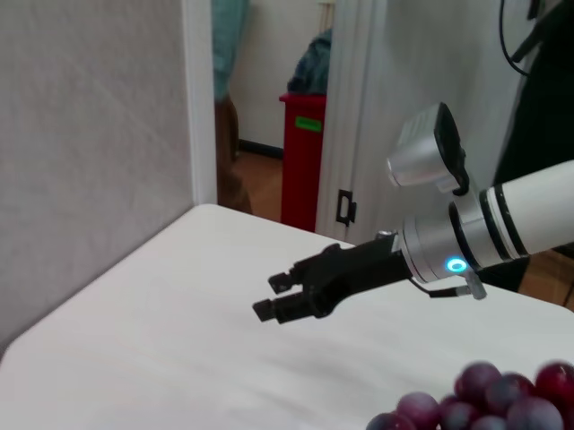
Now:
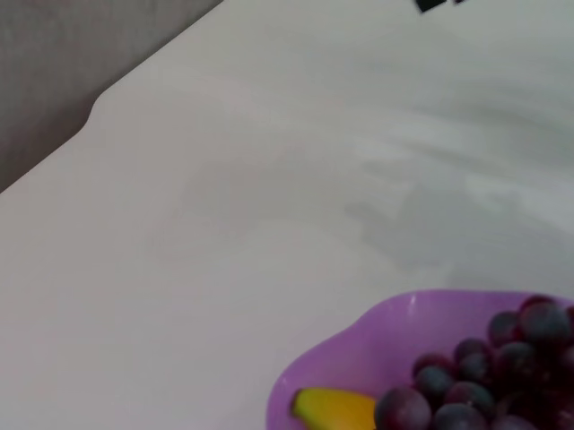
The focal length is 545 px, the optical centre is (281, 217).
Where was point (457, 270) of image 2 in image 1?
out of view
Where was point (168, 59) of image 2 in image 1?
[60, 302]
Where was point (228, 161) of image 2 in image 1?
[101, 403]
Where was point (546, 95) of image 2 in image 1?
[350, 350]
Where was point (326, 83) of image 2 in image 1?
[190, 331]
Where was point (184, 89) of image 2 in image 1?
[71, 331]
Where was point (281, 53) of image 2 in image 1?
[157, 300]
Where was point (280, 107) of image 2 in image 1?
[151, 352]
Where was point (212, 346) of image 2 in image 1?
out of view
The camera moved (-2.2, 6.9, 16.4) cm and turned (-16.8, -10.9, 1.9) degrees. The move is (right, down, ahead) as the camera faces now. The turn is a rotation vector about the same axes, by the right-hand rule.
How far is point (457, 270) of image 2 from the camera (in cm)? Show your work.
In image 1: out of view, so can't triangulate
Estimated depth ≈ 38.0 cm
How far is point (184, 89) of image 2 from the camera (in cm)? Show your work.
In image 1: (71, 331)
Lens distortion: small
With the camera's turn undone = (71, 331) rotated by (16.8, 10.9, -1.9) degrees = (187, 172)
Parallax in y = 172 - 89 = 83 px
Pixels from centre = 172 - 217 = -45 px
Depth = (focal length · move down - pixels from centre · move ahead) / parallax = (545 · 6.9 - (-45) · 16.4) / 83 = (3760.5 - (-738)) / 83 = 4498.5 / 83 = 54.2 cm
